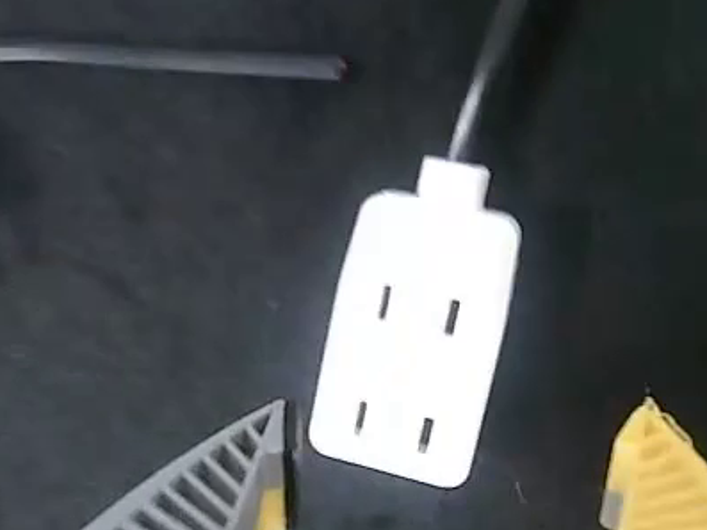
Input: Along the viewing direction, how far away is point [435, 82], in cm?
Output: 15.5 centimetres
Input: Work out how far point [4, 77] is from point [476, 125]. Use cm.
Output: 9.7 centimetres
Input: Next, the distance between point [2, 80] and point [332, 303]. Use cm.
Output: 8.3 centimetres
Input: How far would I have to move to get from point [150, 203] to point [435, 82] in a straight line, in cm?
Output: 6.2 centimetres
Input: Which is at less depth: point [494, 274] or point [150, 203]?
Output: Point [494, 274]
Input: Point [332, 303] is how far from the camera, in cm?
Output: 16.2 centimetres
